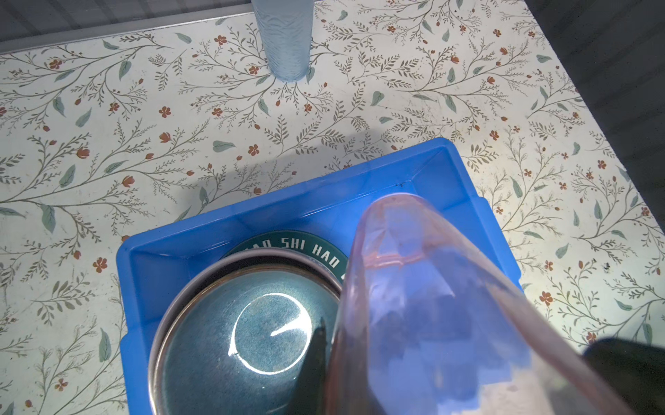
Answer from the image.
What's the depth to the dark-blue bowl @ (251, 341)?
That's 21.5 cm.

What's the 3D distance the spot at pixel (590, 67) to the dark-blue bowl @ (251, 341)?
Best guess: 74.6 cm.

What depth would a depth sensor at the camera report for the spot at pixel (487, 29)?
I'd say 45.2 cm.

